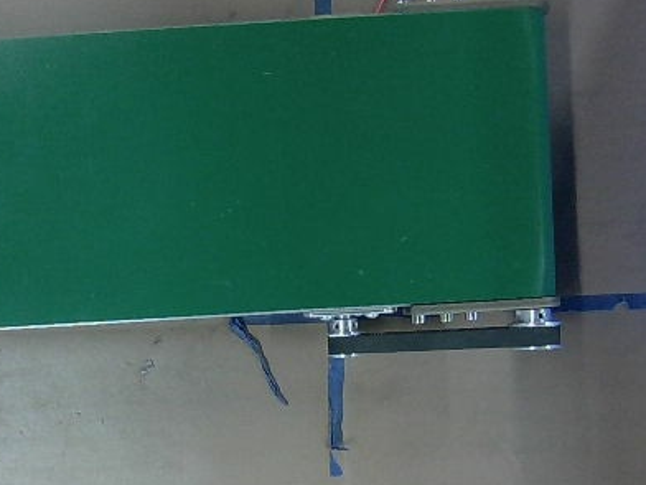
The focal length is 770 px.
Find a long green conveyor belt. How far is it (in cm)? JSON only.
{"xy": [333, 160], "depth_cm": 40.0}
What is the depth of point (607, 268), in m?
0.473
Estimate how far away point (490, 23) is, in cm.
39.4
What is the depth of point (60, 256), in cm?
40.1
